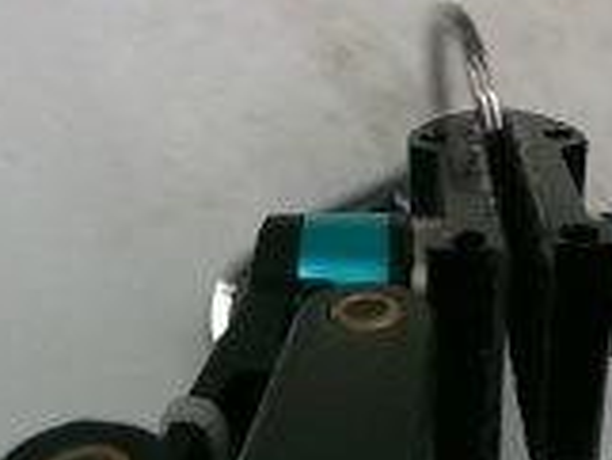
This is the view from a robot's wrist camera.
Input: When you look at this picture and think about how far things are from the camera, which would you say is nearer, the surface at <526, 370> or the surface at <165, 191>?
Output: surface at <526, 370>
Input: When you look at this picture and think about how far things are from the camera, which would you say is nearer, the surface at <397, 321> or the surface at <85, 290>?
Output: surface at <397, 321>
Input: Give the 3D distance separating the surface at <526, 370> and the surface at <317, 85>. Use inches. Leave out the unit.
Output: 2.3
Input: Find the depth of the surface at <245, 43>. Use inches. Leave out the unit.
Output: 5.1
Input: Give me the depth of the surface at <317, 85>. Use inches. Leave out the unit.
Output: 5.0
